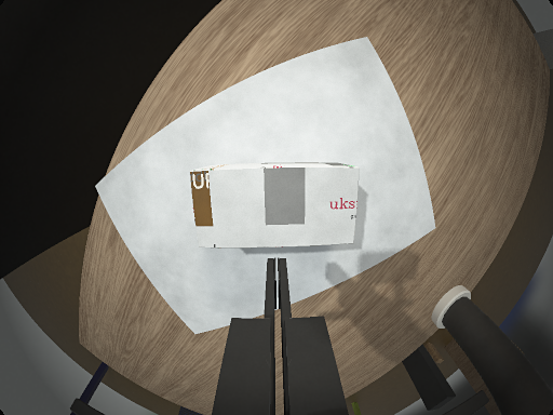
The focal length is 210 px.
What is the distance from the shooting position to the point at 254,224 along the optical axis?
0.16m

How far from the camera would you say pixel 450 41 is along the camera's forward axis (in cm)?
16.6

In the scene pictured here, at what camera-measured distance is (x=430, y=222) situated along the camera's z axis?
23.2 centimetres

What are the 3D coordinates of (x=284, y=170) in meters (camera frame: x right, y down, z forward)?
(0.006, -0.027, 0.152)

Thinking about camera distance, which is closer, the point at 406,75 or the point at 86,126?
the point at 406,75

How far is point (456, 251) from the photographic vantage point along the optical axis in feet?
0.82

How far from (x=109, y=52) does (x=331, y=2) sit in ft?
1.65

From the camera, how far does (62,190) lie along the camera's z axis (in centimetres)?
41.2

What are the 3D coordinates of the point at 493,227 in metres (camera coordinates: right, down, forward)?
(0.395, 0.036, 0.243)

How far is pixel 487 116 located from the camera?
0.19m

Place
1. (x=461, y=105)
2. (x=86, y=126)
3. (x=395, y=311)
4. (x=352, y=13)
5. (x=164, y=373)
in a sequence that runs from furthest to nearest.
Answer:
(x=86, y=126) > (x=164, y=373) > (x=395, y=311) > (x=461, y=105) > (x=352, y=13)

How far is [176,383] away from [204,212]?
453 mm

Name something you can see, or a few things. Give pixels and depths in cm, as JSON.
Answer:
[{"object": "box", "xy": [274, 204], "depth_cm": 15.9}]

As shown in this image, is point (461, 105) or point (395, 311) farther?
point (395, 311)

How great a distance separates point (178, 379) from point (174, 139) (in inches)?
18.47

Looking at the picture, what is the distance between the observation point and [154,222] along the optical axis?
0.22 meters

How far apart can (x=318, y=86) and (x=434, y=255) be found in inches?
10.95

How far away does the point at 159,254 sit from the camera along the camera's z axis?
23.4 cm
